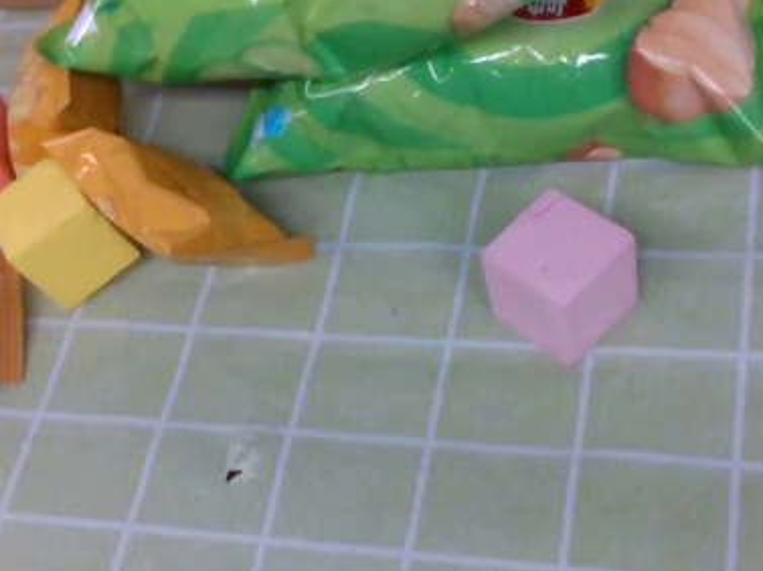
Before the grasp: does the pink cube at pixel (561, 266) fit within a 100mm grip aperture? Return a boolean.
True
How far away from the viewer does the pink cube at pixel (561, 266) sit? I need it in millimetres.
381mm
